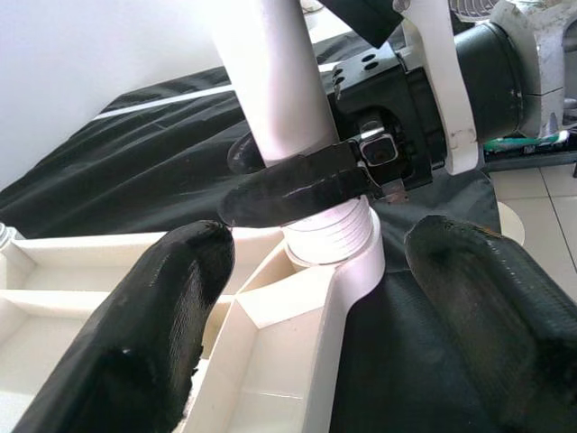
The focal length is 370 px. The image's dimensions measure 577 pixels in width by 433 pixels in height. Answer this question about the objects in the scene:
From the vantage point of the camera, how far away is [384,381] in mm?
176

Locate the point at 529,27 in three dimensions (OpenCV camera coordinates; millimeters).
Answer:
(74, -59, 117)

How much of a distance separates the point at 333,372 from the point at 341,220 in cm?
7.6

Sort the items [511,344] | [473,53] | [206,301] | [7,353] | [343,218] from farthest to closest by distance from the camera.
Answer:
[7,353], [343,218], [473,53], [206,301], [511,344]

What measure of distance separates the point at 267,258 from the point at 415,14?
15.1 centimetres

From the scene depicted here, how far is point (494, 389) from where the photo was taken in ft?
0.22

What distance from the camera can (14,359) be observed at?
0.824 feet

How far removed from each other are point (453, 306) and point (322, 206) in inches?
2.68

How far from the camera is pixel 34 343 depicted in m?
0.26

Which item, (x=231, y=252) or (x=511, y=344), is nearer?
(x=511, y=344)

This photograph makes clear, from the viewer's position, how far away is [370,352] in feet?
0.62

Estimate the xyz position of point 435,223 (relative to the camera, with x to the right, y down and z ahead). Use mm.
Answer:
(34, 3, 90)

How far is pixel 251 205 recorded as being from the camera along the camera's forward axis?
0.14 meters

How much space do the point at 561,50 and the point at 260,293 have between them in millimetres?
163

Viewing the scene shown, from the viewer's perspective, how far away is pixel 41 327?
264 millimetres

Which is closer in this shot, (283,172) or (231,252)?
(231,252)

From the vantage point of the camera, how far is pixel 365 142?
0.422ft

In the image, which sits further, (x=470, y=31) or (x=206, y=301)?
(x=470, y=31)

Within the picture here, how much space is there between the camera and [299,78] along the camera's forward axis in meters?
0.13

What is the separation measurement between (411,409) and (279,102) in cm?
14.2

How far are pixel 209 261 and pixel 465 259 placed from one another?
2.17 inches

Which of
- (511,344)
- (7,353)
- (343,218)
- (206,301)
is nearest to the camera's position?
(511,344)

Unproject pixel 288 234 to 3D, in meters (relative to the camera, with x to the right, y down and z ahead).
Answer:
(-0.004, 0.012, 0.201)
